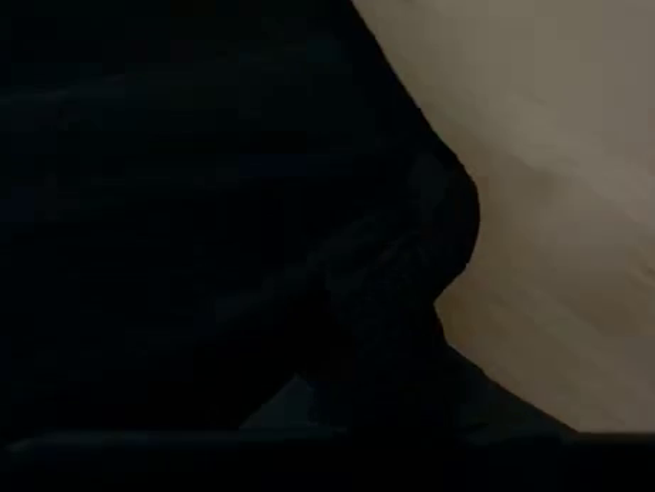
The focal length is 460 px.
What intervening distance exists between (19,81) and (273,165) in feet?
0.432

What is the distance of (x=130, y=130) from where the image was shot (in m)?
0.191

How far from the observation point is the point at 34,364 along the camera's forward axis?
0.174 metres

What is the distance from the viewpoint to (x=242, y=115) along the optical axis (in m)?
0.181

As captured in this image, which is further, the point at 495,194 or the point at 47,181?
the point at 47,181

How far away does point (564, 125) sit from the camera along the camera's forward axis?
0.140 meters

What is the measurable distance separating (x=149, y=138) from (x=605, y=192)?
166mm

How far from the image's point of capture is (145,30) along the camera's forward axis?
204 mm

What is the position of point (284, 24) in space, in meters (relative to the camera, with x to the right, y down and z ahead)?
(-0.017, -0.090, 0.189)

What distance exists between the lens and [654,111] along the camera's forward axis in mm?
130

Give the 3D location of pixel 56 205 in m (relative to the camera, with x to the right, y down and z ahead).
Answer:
(-0.111, -0.017, 0.188)

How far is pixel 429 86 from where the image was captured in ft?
0.536

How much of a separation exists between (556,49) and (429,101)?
42 millimetres

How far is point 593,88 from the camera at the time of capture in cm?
13.8

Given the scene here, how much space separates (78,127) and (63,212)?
0.125 ft

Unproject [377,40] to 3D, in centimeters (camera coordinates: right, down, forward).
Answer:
(1.9, -7.8, 17.6)

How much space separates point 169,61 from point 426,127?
0.113 meters

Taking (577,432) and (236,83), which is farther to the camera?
(236,83)

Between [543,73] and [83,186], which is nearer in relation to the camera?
[543,73]

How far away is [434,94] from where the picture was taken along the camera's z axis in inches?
6.38
